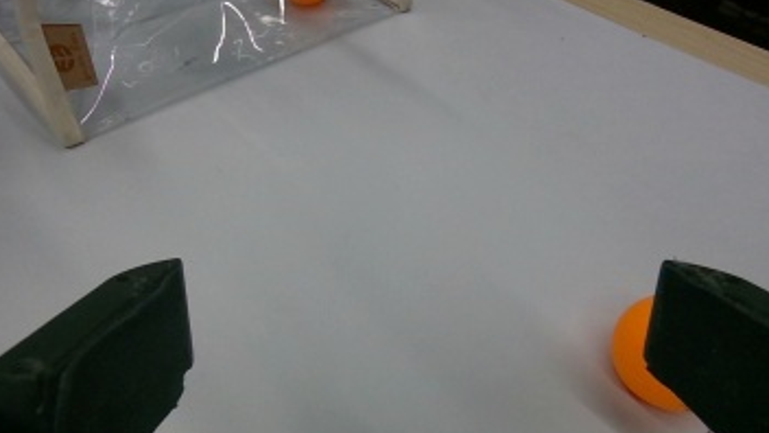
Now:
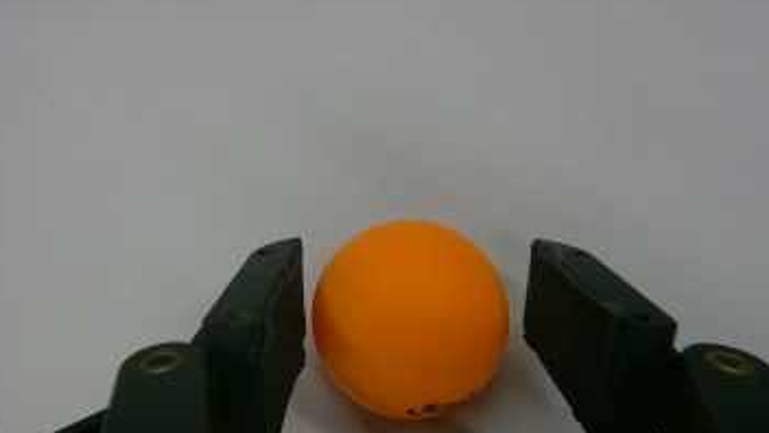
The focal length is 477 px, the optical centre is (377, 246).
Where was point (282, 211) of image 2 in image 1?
[559, 282]
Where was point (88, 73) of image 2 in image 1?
[419, 175]
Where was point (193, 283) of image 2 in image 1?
[506, 315]
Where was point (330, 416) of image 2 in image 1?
[607, 412]
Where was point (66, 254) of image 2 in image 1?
[421, 283]
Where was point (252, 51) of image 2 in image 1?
[524, 179]
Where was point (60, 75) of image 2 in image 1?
[400, 173]
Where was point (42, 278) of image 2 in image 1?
[408, 295]
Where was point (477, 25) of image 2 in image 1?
[675, 187]
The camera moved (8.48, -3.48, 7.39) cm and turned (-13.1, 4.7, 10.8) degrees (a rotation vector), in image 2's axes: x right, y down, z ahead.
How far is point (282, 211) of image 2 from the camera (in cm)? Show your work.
In image 1: (559, 282)
Lens distortion: small
Corrected for the turn = (559, 282) rotated by (13.1, -4.7, -10.8) degrees = (511, 142)
Disparity in x = 511 - 282 = 229 px
Pixels from centre = 511 - 377 = 134 px
Depth = (focal length * move right - pixels from centre * move ahead) / disparity = (477 * 8.48 - 134 * 7.39) / 229 = (4044.96 - 990.26) / 229 = 3054.7 / 229 = 13.3 cm
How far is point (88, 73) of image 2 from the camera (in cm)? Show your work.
In image 1: (419, 175)
Lens distortion: small
Corrected for the turn = (419, 175) rotated by (13.1, -4.7, -10.8) degrees = (356, 55)
Disparity in x = 356 - 88 = 268 px
Pixels from centre = 356 - 377 = -21 px
Depth = (focal length * move right - pixels from centre * move ahead) / disparity = (477 * 8.48 - (-21) * 7.39) / 268 = (4044.96 - (-155.19)) / 268 = 4200.15 / 268 = 15.7 cm
